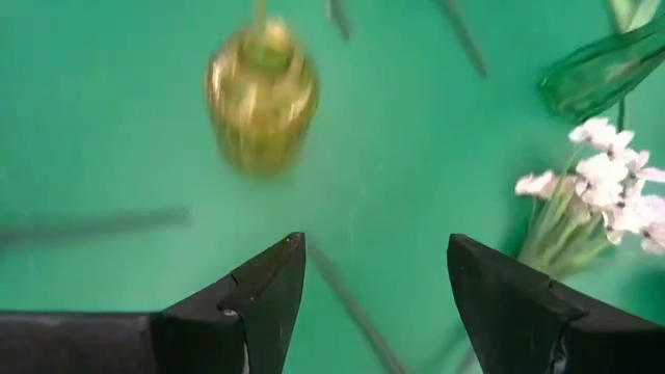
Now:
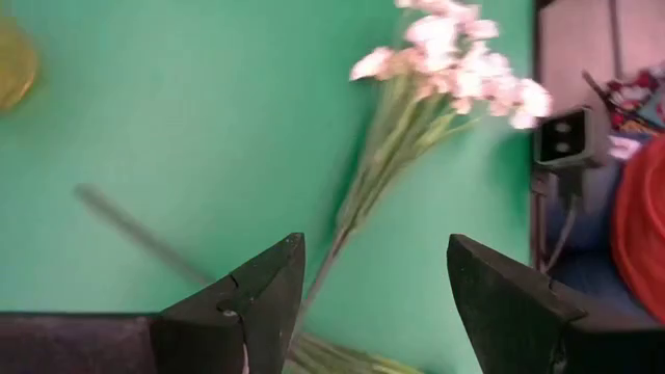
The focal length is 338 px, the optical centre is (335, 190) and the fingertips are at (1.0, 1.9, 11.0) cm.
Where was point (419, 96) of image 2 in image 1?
[578, 220]
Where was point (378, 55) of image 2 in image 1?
[544, 177]
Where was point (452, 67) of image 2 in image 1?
[618, 204]
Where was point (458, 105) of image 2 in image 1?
[613, 235]
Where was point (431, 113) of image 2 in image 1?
[587, 238]
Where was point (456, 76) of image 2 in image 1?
[619, 212]
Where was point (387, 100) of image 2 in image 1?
[547, 218]
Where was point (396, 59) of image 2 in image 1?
[561, 184]
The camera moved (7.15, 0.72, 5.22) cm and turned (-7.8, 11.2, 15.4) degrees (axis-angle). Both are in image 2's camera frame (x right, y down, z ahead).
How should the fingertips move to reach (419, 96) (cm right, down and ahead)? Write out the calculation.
Match in image 1: (578, 220)
Lens distortion: small
Without the rotation = (578, 220) rotated by (7.8, -11.2, -15.4) degrees = (485, 123)
Parallax in x = 485 - 419 = 66 px
Pixels from centre = 485 - 335 = 150 px
Depth = (focal length × move right - pixels from centre × move ahead) / parallax = (338 × 7.15 - 150 × 5.22) / 66 = (2416.7 - 783) / 66 = 1633.7 / 66 = 24.8 cm
Right of the camera = (x - centre x) × depth / focal length = (419 - 335) × 24.8 / 338 = 6.2 cm
Down from the camera = (y - centre y) × depth / focal length = (96 - 190) × 24.8 / 338 = -6.9 cm
Offset = (right, down, depth) - fingertips = (6.2, -6.9, 24.8) - (1.0, 1.9, 11.0) = (5.2, -8.8, 13.8) cm
Would the fingertips close on that exact spot? no
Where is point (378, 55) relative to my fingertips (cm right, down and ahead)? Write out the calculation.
Match in image 1: (544, 177)
Lens distortion: small
Without the rotation = (544, 177) rotated by (7.8, -11.2, -15.4) degrees = (450, 91)
Parallax in x = 450 - 378 = 72 px
Pixels from centre = 450 - 335 = 115 px
Depth = (focal length × move right - pixels from centre × move ahead) / parallax = (338 × 7.15 - 115 × 5.22) / 72 = (2416.7 - 600.3) / 72 = 1816.4 / 72 = 25.2 cm
Right of the camera = (x - centre x) × depth / focal length = (378 - 335) × 25.2 / 338 = 3.2 cm
Down from the camera = (y - centre y) × depth / focal length = (55 - 190) × 25.2 / 338 = -10.1 cm
Offset = (right, down, depth) - fingertips = (3.2, -10.1, 25.2) - (1.0, 1.9, 11.0) = (2.2, -12.0, 14.2) cm
Would the fingertips close on that exact spot? no
